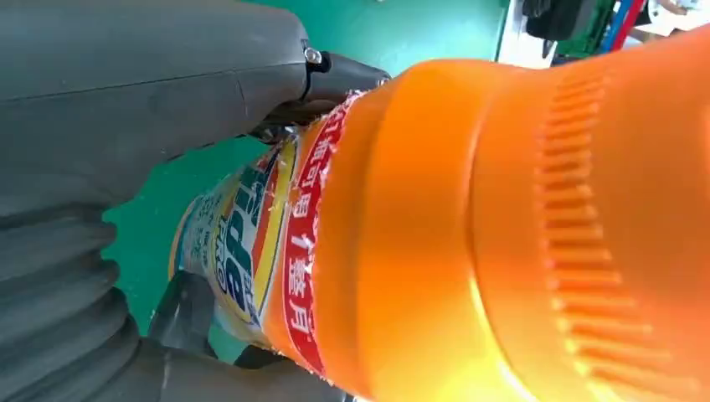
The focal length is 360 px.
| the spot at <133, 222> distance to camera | 0.234 m. |
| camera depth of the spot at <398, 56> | 0.432 m. |
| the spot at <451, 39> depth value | 0.530 m. |
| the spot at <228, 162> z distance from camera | 0.281 m. |
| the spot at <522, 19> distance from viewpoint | 0.709 m. |
